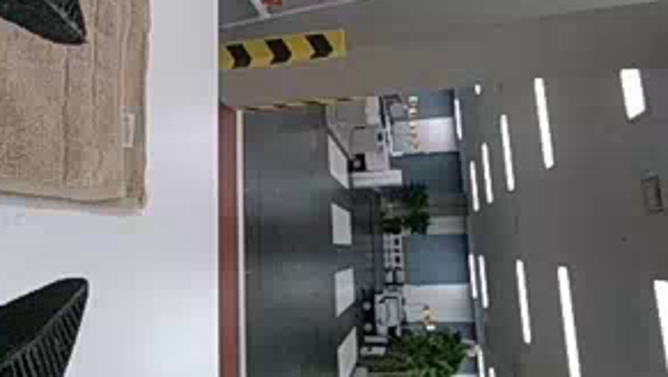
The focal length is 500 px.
Distance from camera: which is greater, the surface at (556, 19) or the surface at (637, 242)? the surface at (637, 242)
Given 11 m, is the surface at (600, 352) nearer the camera than that? yes
What depth would a depth sensor at the camera report for the surface at (487, 42)? roughly 2.23 m
dist the surface at (637, 242) to the surface at (588, 249)? roughly 1.12 m
In the actual world, the surface at (343, 270) is how far from the surface at (600, 352)? roughly 3.37 m
Give me the depth of the surface at (588, 249). roughly 5.15 m
Compared with the surface at (343, 270), is the surface at (444, 237) closer to the camera? no
